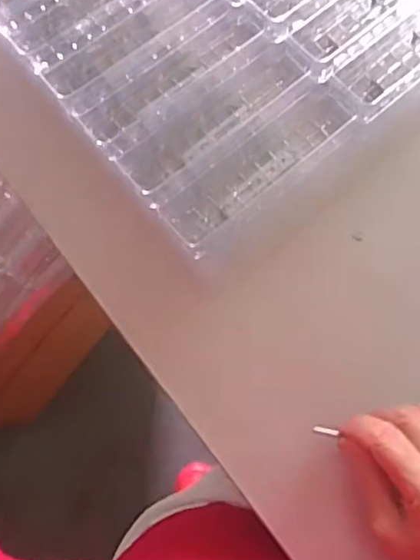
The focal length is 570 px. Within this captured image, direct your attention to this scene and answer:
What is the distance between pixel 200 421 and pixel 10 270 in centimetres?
36.4

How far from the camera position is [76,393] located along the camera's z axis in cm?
118.0

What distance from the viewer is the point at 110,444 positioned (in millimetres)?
1199

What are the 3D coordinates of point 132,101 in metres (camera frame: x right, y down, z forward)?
(-0.061, -0.146, 0.453)

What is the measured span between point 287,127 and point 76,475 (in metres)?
0.930

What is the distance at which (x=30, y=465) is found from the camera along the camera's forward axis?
1.134 m

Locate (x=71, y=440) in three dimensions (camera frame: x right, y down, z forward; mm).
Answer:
(-256, 295, 1170)

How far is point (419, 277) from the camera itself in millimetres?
484

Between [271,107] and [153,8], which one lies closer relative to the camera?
[271,107]

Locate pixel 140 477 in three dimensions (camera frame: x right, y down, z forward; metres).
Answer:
(-0.128, 0.380, 1.209)

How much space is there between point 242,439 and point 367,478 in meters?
0.109

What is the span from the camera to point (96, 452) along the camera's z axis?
118.9 centimetres

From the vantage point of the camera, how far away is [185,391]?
0.475 m

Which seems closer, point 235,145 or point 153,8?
point 235,145

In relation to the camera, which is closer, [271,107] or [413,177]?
[271,107]

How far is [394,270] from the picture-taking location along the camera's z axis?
1.595ft

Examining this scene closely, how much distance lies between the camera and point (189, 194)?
42.5cm

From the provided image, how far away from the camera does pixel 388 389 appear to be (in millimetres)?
480

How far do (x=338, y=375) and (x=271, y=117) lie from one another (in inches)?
8.75

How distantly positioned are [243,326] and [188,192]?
0.424ft

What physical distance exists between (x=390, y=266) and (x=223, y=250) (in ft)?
0.509
